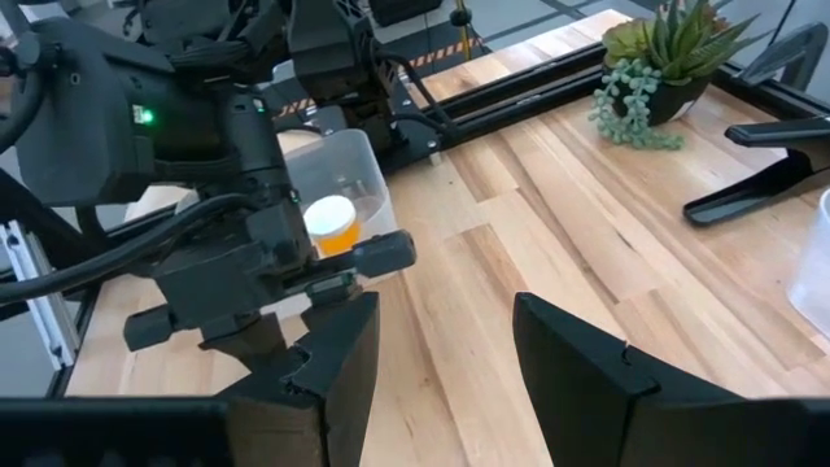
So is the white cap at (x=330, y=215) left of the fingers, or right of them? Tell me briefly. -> Left, no doubt.
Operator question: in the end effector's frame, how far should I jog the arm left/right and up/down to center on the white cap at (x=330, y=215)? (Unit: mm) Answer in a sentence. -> The gripper should go 80 mm to the left and 52 mm down.
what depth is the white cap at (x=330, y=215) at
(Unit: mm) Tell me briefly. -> 352 mm, roughly.
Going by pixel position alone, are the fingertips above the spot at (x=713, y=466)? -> Yes.
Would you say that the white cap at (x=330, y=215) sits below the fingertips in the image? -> No.
